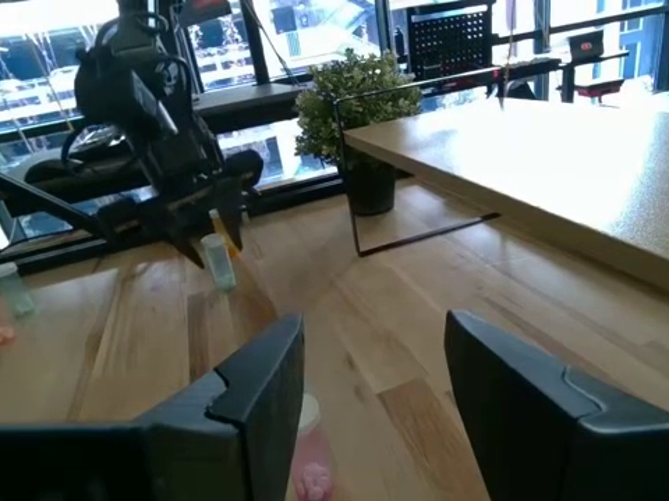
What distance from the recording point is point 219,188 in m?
0.513

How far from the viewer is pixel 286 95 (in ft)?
3.538

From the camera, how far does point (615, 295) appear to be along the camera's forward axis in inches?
15.36

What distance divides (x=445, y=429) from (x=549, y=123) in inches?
10.39

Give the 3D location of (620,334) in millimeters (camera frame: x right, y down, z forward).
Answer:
(221, 65, 345)

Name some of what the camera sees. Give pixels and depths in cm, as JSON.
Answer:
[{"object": "pink bottle", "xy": [307, 459], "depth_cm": 28.7}]

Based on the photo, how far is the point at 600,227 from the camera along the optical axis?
0.186 m

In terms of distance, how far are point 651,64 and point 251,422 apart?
557.8cm

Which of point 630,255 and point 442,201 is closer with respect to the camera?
point 630,255

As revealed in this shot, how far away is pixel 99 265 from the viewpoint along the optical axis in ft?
2.163

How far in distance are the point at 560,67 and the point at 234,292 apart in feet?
8.998

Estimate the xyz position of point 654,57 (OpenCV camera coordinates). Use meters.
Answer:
(3.094, -1.869, 4.304)

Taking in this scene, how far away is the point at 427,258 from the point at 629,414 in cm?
45.9

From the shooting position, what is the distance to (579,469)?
5.8 centimetres

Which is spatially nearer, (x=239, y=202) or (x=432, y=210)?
(x=239, y=202)

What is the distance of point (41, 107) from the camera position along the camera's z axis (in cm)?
304.3

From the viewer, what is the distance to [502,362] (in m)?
0.077

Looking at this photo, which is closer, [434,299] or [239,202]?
[434,299]
